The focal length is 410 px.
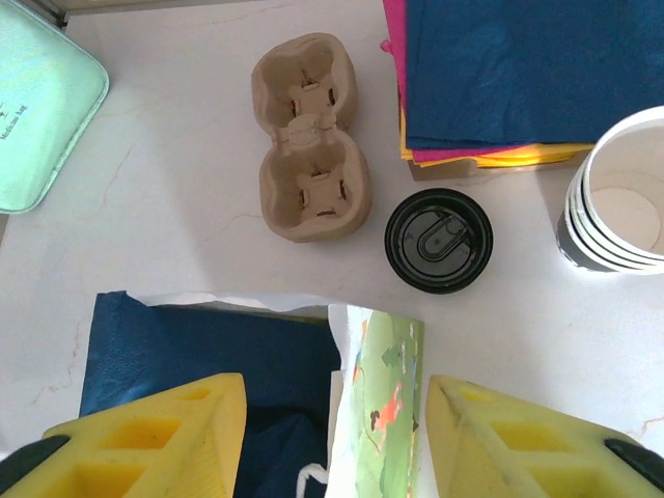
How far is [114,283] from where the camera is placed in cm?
53.7

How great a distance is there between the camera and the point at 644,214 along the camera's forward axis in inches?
12.46

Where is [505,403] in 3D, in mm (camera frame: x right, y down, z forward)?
(33, 29, 77)

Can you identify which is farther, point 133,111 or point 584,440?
point 133,111

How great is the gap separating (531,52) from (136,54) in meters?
0.54

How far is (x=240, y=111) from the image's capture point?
51.7cm

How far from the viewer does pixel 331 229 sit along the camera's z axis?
0.38 metres

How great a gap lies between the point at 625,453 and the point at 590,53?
37.2 cm

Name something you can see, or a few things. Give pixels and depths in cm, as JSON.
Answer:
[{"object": "table", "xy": [188, 227], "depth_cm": 51.2}]

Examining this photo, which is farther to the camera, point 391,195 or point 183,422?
point 391,195

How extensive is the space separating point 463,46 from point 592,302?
0.26 m

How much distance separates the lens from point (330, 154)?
0.41 metres

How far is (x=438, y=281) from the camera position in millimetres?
355

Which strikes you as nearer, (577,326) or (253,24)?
(577,326)

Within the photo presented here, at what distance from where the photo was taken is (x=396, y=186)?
17.02 inches

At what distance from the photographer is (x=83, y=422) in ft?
0.23

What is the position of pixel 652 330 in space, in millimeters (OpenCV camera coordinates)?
(270, 68, 339)

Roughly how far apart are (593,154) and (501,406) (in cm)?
21.1
